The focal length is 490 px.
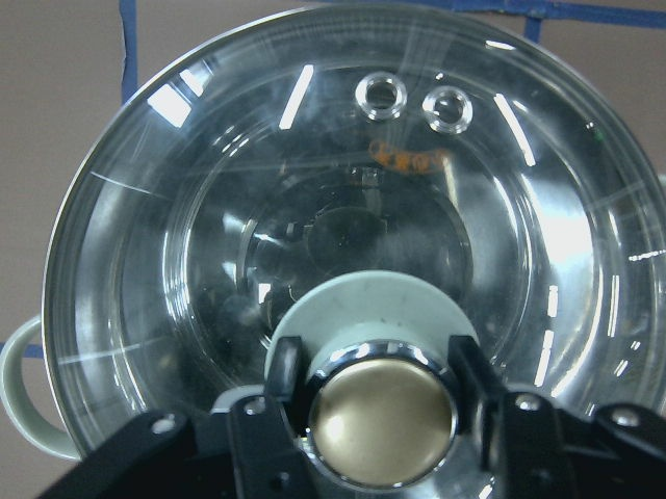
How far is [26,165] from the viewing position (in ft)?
0.99

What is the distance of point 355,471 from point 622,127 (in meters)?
0.14

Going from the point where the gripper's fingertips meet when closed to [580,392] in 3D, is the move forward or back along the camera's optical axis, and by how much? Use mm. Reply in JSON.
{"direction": "forward", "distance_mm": 57}

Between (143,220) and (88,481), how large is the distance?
0.468ft

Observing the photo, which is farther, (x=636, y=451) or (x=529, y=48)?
(x=529, y=48)

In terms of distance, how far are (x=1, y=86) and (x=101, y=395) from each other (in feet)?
0.71

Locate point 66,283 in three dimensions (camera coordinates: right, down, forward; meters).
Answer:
(-0.101, 0.013, 0.178)

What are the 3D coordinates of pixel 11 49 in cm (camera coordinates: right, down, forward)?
(-19.6, -11.8, 28.7)

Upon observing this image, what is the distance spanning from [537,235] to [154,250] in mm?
186

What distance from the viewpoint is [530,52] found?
0.17 metres

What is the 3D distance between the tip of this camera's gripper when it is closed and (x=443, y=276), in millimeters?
119

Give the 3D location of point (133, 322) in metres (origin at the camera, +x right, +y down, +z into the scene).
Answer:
(-0.088, 0.032, 0.206)

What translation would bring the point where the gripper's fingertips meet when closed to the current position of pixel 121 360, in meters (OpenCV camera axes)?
(-0.101, 0.007, 0.038)

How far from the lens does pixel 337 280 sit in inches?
6.11

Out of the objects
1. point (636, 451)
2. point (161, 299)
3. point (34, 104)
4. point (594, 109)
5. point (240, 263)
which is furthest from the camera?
point (34, 104)

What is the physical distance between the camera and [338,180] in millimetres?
259

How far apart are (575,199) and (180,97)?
17.0 cm

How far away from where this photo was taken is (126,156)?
18.2 centimetres

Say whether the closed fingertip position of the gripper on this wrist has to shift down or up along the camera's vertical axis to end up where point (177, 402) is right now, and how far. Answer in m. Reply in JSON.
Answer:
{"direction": "down", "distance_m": 0.036}

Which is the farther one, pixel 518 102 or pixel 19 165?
pixel 19 165

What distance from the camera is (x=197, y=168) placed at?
23.0cm

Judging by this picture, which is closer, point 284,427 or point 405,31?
point 284,427

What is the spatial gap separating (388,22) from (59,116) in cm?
21.8

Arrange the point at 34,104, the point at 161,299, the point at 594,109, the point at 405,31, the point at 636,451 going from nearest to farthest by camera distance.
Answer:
the point at 636,451 → the point at 594,109 → the point at 405,31 → the point at 161,299 → the point at 34,104

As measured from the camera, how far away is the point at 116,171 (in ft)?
0.59

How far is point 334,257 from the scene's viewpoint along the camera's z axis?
0.27 m

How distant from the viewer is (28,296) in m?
0.32
